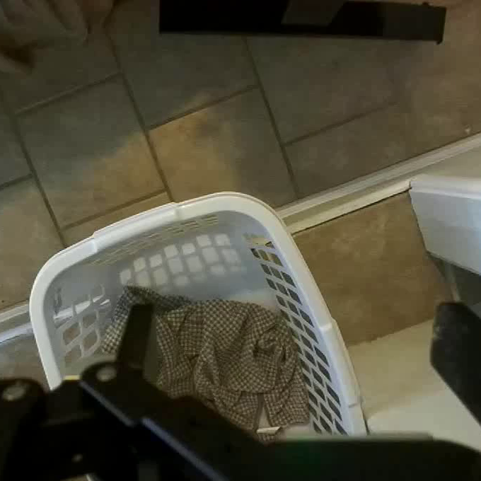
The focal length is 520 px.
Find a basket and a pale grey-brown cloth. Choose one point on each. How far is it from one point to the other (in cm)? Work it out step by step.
Basket: at (206, 248), depth ≈ 90.5 cm
Pale grey-brown cloth: at (228, 363), depth ≈ 92.6 cm
Gap across the image ≈ 20.8 cm
Depth gap = 92.6 − 90.5 = 2.1 cm
Straight-line distance = √(gap across the image² + depth gap²) = √(20.8² + 2.1²) = 20.9 cm
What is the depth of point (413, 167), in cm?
100.5
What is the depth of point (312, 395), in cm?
93.7
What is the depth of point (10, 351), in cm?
102.5
